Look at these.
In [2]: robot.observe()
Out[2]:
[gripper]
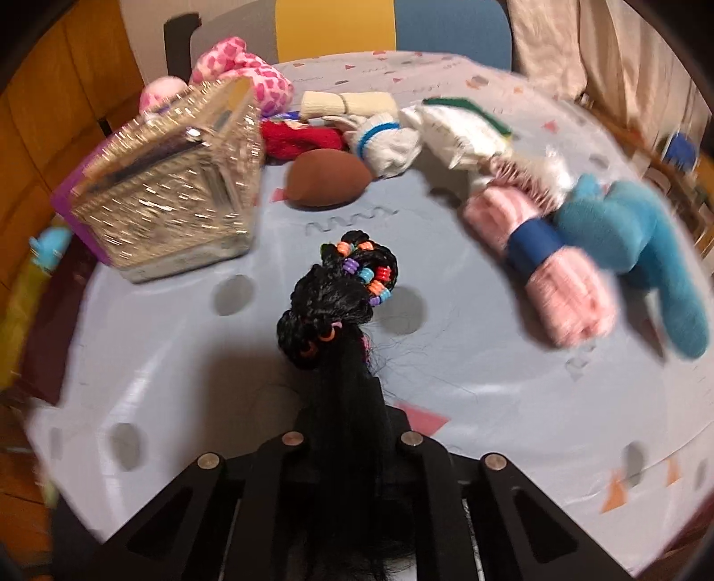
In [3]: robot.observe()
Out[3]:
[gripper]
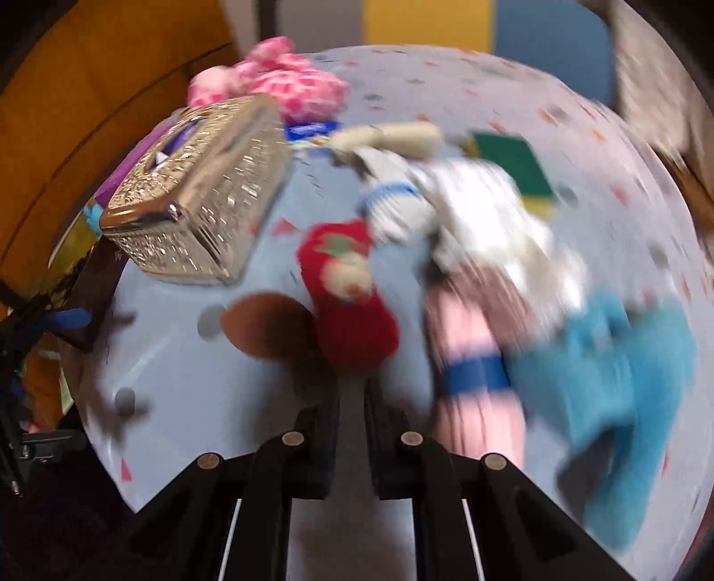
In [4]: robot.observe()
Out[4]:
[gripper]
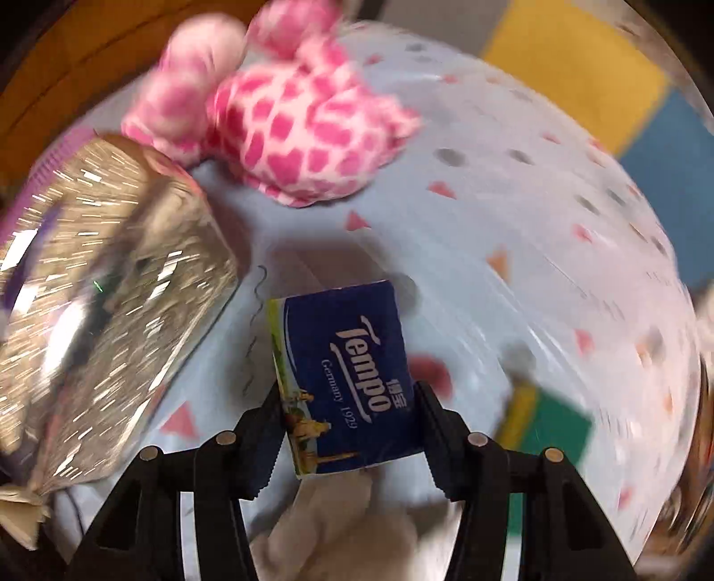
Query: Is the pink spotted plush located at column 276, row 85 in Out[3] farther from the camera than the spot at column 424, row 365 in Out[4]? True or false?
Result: True.
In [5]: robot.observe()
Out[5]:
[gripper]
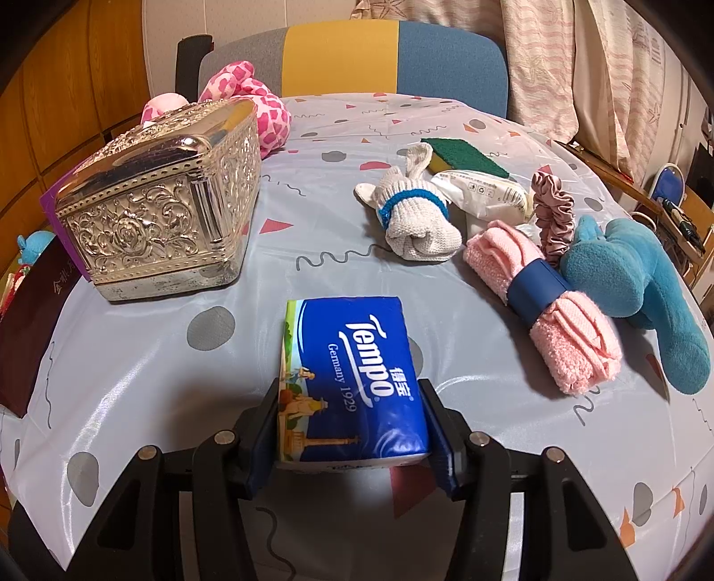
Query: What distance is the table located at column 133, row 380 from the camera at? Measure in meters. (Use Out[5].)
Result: 0.116
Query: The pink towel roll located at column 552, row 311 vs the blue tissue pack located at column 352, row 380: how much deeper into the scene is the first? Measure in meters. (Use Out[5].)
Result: 0.021
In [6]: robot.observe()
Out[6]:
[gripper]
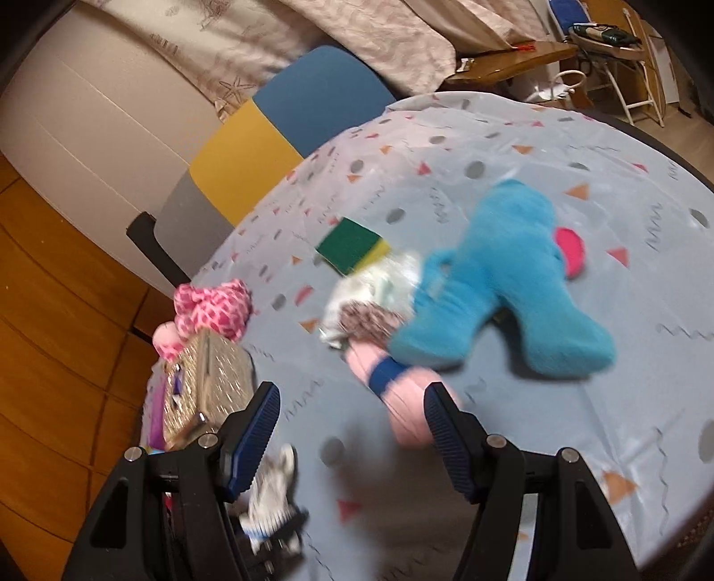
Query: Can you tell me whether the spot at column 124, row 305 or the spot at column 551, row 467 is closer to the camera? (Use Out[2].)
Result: spot at column 551, row 467
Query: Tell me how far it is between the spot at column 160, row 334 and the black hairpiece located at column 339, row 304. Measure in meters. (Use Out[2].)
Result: 0.125
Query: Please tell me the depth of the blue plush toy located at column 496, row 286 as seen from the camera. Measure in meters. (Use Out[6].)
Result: 0.176
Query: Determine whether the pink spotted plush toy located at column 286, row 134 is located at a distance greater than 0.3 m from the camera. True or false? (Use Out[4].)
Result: False.
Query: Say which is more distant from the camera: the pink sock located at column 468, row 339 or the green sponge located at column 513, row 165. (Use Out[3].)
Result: green sponge
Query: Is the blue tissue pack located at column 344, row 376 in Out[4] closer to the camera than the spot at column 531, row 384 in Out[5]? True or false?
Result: True.
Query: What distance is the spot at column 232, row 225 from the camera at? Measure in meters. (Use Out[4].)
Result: 0.193
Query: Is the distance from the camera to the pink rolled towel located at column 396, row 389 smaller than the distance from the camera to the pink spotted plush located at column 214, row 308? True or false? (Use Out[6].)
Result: True.
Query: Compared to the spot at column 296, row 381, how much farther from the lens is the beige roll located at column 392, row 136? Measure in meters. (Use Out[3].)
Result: 0.047
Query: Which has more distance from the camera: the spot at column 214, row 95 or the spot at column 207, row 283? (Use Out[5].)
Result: spot at column 214, row 95
